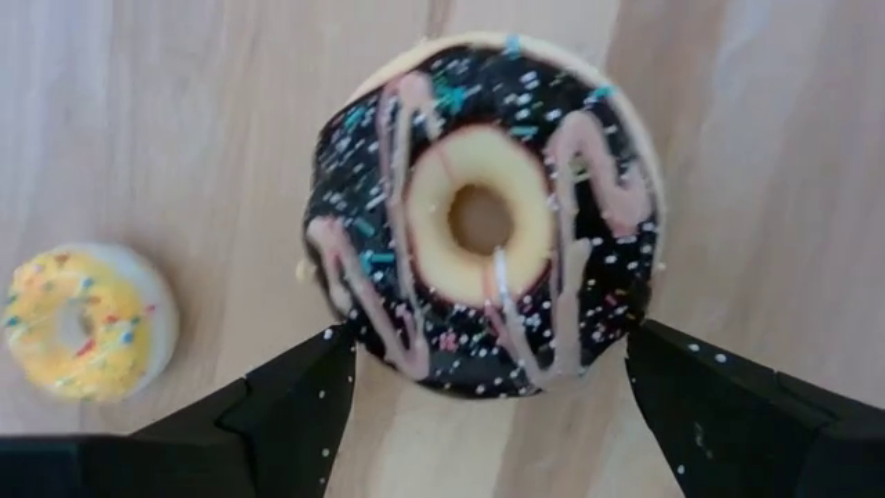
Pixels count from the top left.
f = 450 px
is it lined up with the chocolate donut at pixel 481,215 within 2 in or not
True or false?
true
